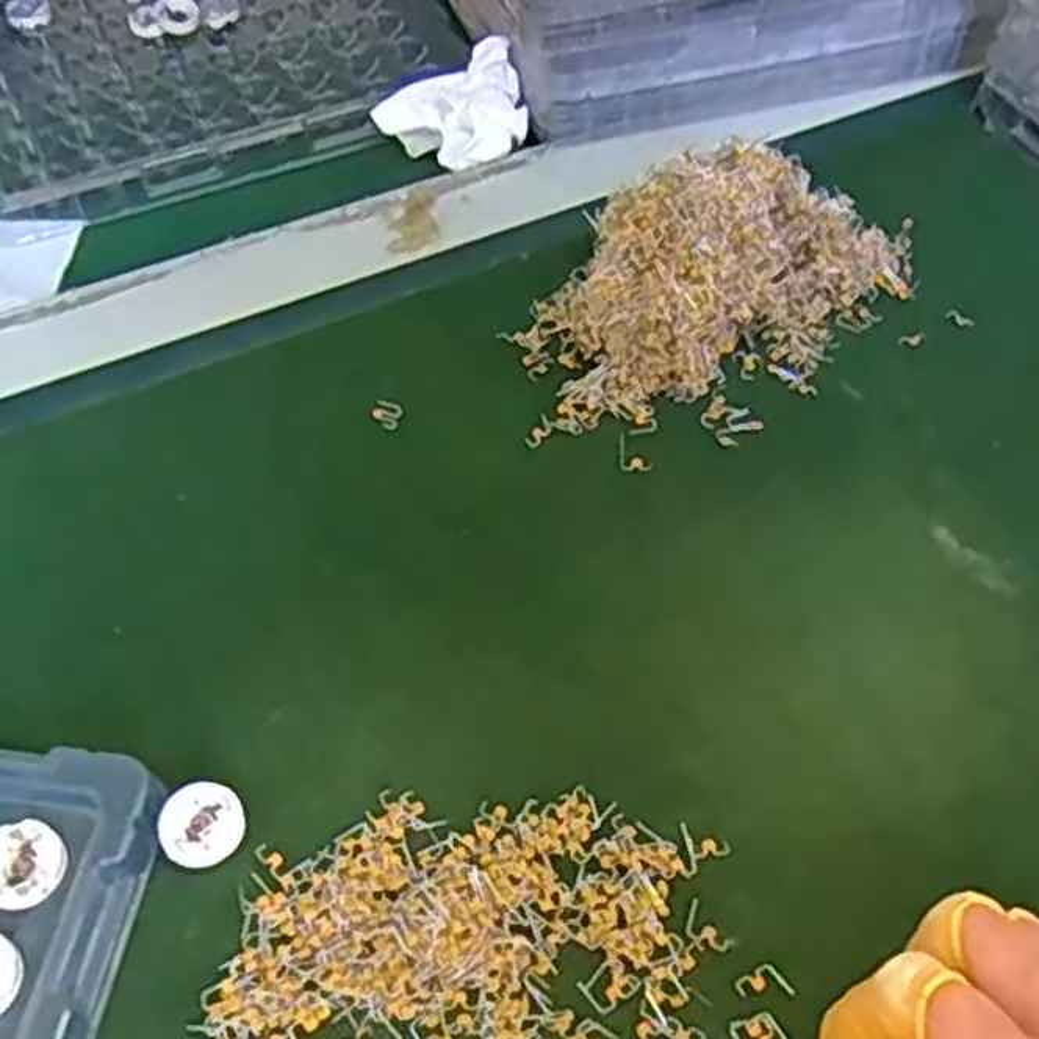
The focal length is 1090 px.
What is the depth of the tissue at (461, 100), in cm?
51.9
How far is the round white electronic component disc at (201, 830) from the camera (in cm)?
31.4
